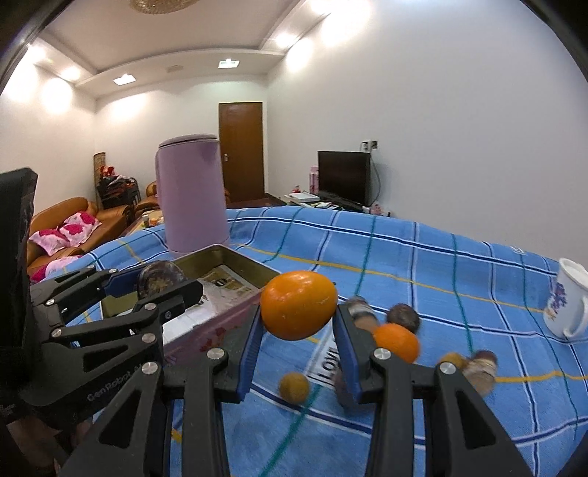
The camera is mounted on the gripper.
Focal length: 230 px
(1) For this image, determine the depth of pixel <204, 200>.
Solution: 37.5 cm
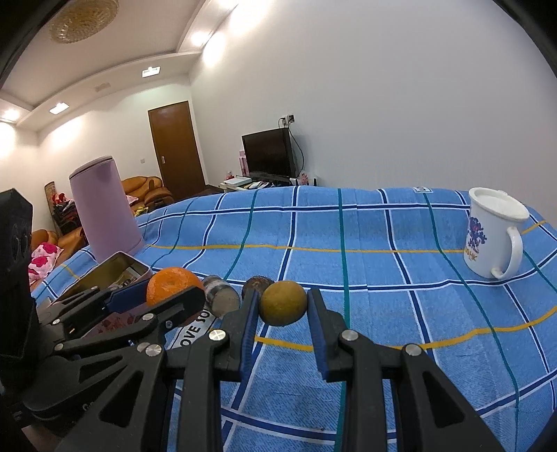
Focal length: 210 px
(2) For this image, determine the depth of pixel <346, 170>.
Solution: 144.3 cm
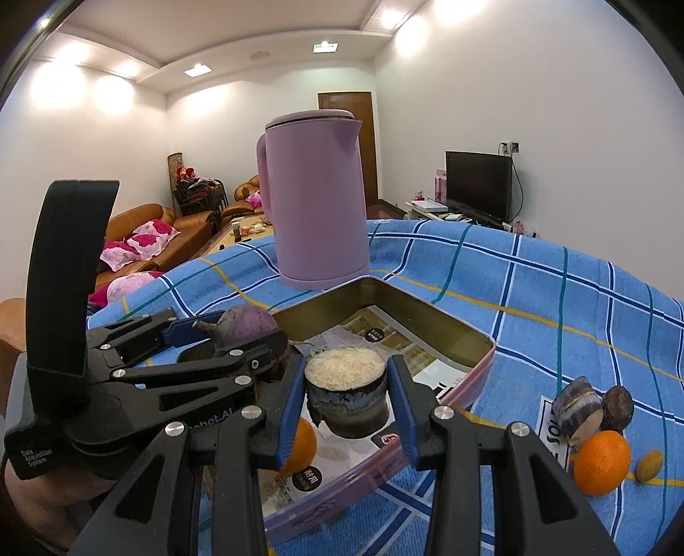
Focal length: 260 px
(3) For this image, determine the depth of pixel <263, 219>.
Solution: 199.2 cm
